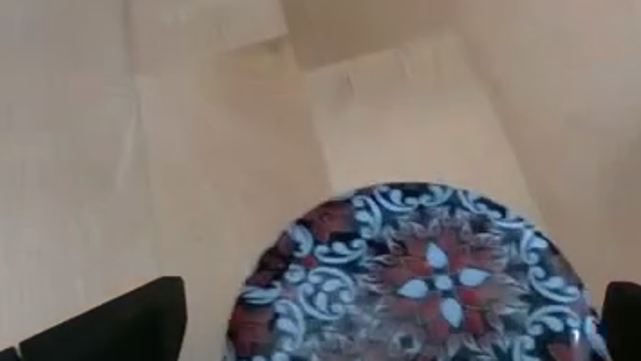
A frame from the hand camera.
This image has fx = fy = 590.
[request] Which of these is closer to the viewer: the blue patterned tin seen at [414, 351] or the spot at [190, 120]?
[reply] Pretty sure it's the blue patterned tin seen at [414, 351].
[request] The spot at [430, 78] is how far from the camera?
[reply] Looks like 16.3 cm.
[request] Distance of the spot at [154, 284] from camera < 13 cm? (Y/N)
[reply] Y
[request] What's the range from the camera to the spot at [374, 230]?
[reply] Approximately 9.8 cm.
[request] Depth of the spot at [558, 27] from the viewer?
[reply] The camera is 16.5 cm from the spot at [558, 27].
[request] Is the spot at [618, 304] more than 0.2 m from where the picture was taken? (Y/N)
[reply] N
